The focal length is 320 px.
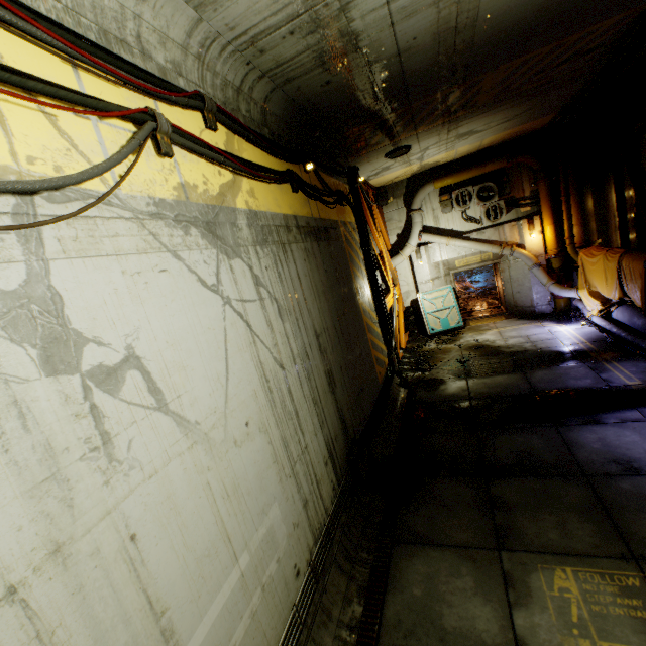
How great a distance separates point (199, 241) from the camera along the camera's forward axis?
10.7ft

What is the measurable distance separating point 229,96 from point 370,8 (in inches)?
78.4

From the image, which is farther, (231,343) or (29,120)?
(231,343)

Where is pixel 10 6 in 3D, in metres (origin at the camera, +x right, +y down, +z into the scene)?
(-1.90, -1.93, 1.97)

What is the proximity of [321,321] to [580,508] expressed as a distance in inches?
191

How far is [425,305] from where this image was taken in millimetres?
14719

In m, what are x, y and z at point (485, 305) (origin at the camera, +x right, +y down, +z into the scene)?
(8.60, -0.94, 17.16)

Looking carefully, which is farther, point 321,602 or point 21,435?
point 321,602

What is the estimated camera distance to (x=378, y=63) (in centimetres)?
498

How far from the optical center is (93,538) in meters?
1.93

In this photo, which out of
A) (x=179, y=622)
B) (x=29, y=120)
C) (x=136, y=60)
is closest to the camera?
(x=29, y=120)

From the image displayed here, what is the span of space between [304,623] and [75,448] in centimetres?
336

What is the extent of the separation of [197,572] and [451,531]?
4.05m

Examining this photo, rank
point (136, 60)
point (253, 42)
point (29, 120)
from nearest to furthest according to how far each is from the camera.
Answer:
1. point (29, 120)
2. point (136, 60)
3. point (253, 42)

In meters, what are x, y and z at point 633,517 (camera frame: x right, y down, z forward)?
(4.28, 2.68, 4.45)

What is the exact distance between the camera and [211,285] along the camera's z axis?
10.8 ft

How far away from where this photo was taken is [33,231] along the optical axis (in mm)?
1946

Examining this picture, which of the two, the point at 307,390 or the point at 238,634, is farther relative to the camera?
the point at 307,390

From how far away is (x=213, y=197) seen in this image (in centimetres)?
360

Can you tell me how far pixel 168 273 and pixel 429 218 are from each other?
14013 mm

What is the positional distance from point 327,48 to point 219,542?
5.86 meters

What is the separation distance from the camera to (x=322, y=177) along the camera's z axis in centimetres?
745

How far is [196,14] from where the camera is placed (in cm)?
324
